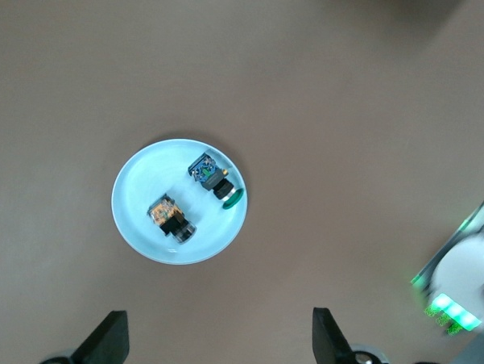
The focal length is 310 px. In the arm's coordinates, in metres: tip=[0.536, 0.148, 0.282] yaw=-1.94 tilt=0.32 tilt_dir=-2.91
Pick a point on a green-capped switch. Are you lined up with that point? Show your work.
Green-capped switch: at (216, 182)
Spot straight below the gripper: (196, 176)
Error right in the image ≈ 0.026 m
Error up in the image ≈ -0.010 m
Image right, in the arm's axes = (cos(yaw), sin(yaw)) = (cos(-1.94), sin(-1.94)) = (-0.361, -0.933)
Image up, in the arm's axes = (-sin(yaw), cos(yaw)) = (0.933, -0.361)
Move = error right * image right + error up * image up = 0.026 * (-0.361, -0.933) + (-0.010) * (0.933, -0.361) = (-0.019, -0.021) m
Goal = tip + move = (0.536, 0.148) + (-0.019, -0.021) = (0.517, 0.127) m
Distance to move = sqrt((-0.019)^2 + (-0.021)^2) = 0.028 m
Lined up (within 0.02 m)? 0.028 >= 0.02, so no
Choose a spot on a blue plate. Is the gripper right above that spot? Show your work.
Blue plate: at (135, 202)
Spot straight below the gripper: (196, 176)
Error right in the image ≈ -0.086 m
Error up in the image ≈ -0.040 m
Image right, in the arm's axes = (cos(yaw), sin(yaw)) = (cos(-1.94), sin(-1.94)) = (-0.361, -0.933)
Image up, in the arm's axes = (-sin(yaw), cos(yaw)) = (0.933, -0.361)
Move = error right * image right + error up * image up = -0.086 * (-0.361, -0.933) + (-0.040) * (0.933, -0.361) = (-0.006, 0.095) m
Goal = tip + move = (0.536, 0.148) + (-0.006, 0.095) = (0.530, 0.243) m
Distance to move = sqrt((-0.006)^2 + 0.095^2) = 0.095 m
Lined up (within 0.02 m)? 0.095 >= 0.02, so no
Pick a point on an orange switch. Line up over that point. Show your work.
Orange switch: at (172, 220)
Spot straight below the gripper: (196, 176)
Error right in the image ≈ -0.036 m
Error up in the image ≈ -0.060 m
Image right, in the arm's axes = (cos(yaw), sin(yaw)) = (cos(-1.94), sin(-1.94)) = (-0.361, -0.933)
Image up, in the arm's axes = (-sin(yaw), cos(yaw)) = (0.933, -0.361)
Move = error right * image right + error up * image up = -0.036 * (-0.361, -0.933) + (-0.060) * (0.933, -0.361) = (-0.043, 0.055) m
Goal = tip + move = (0.536, 0.148) + (-0.043, 0.055) = (0.493, 0.203) m
Distance to move = sqrt((-0.043)^2 + 0.055^2) = 0.070 m
Lined up already (within 0.02 m)? 0.070 >= 0.02, so no
